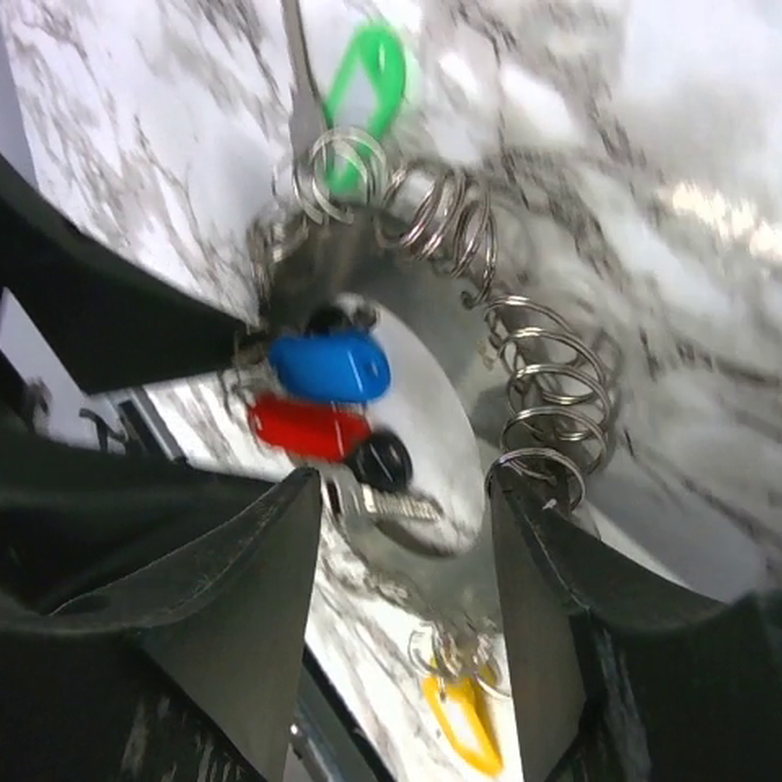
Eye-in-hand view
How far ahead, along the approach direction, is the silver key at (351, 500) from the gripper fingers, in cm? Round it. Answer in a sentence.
Depth-wise, along the approach, the silver key at (351, 500) lies in front of the fingers by 4cm.
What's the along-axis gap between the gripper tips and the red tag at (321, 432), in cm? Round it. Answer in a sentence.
The gripper's remaining advance to be level with the red tag at (321, 432) is 5cm.
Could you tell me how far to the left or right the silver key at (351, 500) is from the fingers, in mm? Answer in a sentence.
Relative to the jaws, the side-to-side position of the silver key at (351, 500) is 22mm to the left.
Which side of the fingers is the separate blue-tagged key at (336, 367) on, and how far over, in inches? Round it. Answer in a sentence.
With respect to the gripper tips, the lateral displacement of the separate blue-tagged key at (336, 367) is 1in to the left.
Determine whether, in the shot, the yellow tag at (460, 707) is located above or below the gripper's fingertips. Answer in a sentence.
In the shot, the yellow tag at (460, 707) is below the gripper's fingertips.
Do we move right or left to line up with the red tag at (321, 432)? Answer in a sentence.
Horizontally, the red tag at (321, 432) is offset from the gripper to the left.
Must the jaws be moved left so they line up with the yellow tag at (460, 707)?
No
